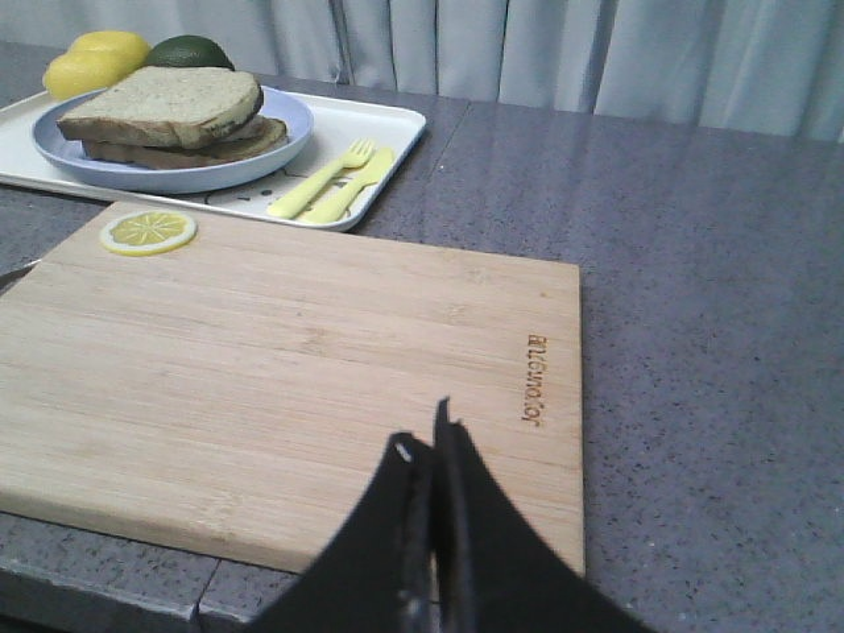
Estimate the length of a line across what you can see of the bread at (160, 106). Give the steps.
Real size ≈ 14.8 cm
Edges: (78, 105), (259, 109)
Size in pixels = √((259 - 78)² + (109 - 105)²) = 181 px
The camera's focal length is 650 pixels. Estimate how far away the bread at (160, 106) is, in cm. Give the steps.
Depth = focal length × real size / size in pixels = 650 × 14.8 / 181 = 53.1 cm
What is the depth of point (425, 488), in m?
0.092
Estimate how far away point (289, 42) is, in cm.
78.1
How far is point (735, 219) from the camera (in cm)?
53.4
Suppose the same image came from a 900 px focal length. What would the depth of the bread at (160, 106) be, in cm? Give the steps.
Depth = focal length × real size / size in pixels = 900 × 14.8 / 181 = 73.6 cm
